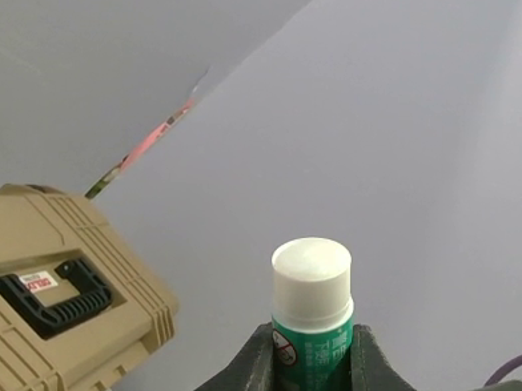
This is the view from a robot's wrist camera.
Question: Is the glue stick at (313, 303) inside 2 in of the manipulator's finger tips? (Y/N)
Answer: Y

